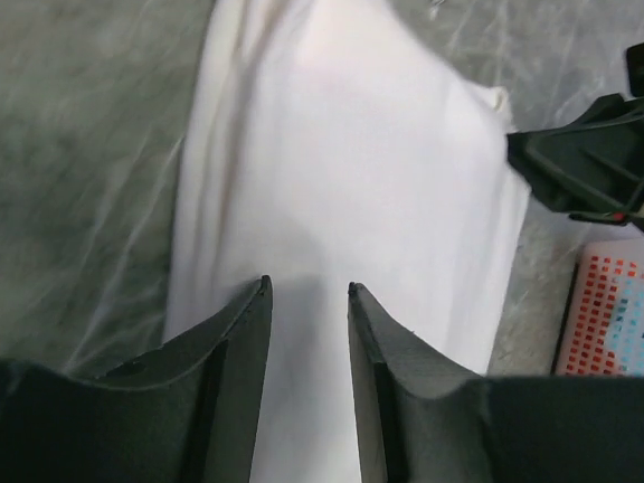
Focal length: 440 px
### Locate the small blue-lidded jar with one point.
Not found

### Side of the flat white cloth at column 339, row 158 with respect to the end effector: left or right?
Right

